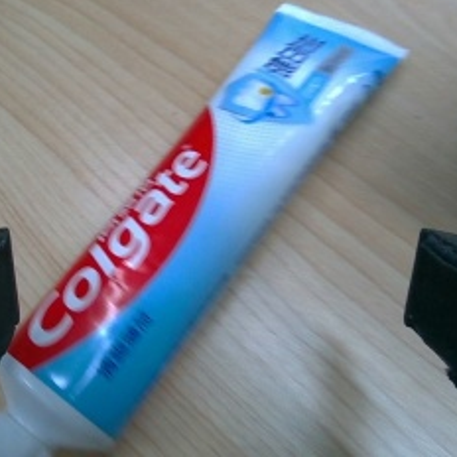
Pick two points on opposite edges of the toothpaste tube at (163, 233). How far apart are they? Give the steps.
Actual size ≈ 3.5 cm
Endpoints: (126, 205), (225, 280)
Size in pixels = sqrt((225 - 126)^2 + (280 - 205)^2) = 124 px
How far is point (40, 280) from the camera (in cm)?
14.7
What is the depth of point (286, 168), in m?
0.137
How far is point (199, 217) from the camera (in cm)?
11.9
